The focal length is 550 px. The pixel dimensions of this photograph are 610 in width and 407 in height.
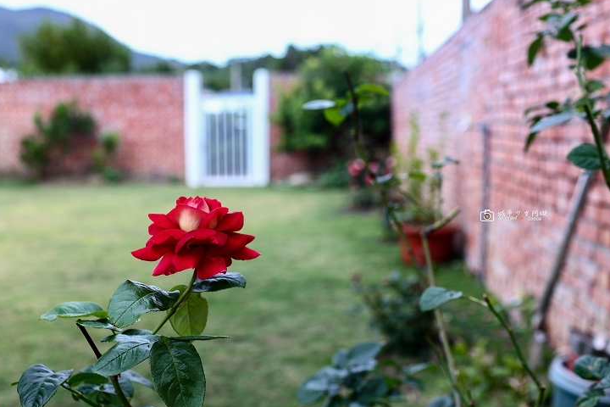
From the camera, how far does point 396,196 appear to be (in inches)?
238

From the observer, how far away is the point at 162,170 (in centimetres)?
1036

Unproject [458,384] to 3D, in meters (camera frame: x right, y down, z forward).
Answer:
(0.28, 0.33, 0.99)

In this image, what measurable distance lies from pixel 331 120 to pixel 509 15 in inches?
89.5

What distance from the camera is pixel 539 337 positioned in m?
2.12

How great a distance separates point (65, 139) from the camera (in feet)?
34.0

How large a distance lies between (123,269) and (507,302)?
2.58 metres

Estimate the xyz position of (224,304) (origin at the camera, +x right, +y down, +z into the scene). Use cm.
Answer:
(-46, 58, 317)

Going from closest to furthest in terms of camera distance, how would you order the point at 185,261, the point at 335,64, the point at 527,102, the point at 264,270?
the point at 185,261 < the point at 527,102 < the point at 264,270 < the point at 335,64

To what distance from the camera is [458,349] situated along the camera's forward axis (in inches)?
72.6

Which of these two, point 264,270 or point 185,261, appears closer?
point 185,261

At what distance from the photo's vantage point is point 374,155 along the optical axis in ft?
27.7

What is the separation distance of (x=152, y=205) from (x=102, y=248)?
2444 mm

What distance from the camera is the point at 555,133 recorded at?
222cm

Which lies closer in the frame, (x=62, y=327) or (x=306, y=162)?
(x=62, y=327)

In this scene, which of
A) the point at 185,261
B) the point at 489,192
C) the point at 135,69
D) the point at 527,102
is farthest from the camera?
the point at 135,69

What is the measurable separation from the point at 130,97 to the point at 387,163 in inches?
241

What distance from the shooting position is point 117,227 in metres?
5.54

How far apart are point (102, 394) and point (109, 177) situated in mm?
10047

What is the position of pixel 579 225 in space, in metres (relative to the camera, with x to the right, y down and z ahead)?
(1.02, 0.08, 2.01)

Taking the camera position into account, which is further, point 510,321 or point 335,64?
point 335,64

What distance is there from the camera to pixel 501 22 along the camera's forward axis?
2.94m

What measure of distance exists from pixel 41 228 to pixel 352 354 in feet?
17.1
